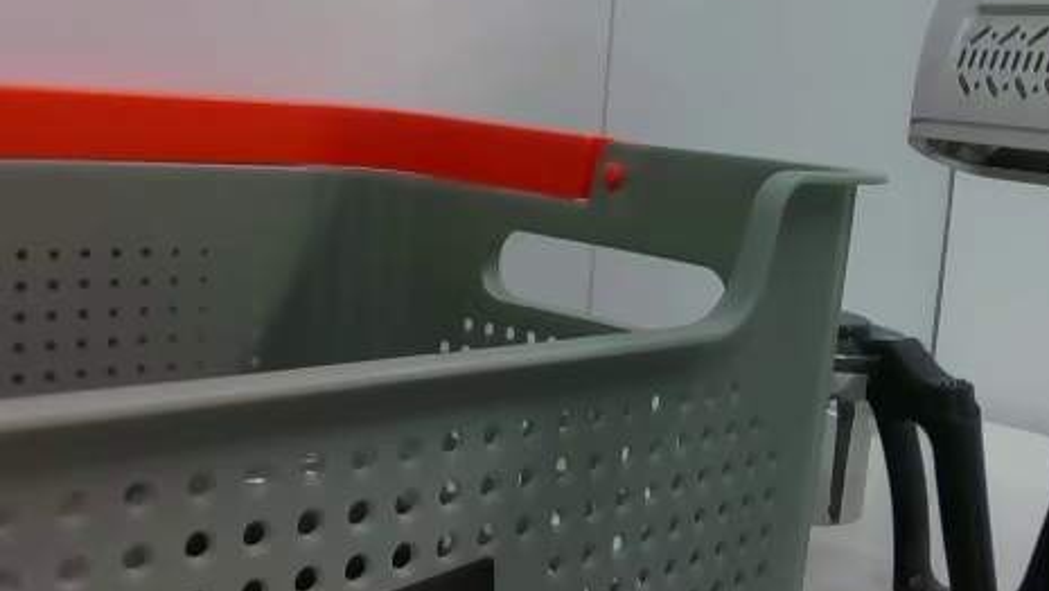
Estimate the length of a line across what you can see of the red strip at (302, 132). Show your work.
Actual span: about 2.3 cm
Endpoints: (300, 165), (305, 104)
Apparent span = sqrt((305 - 300)^2 + (165 - 104)^2) = 61 px
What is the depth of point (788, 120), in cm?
79.6
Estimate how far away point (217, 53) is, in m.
0.502
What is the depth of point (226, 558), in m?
0.231
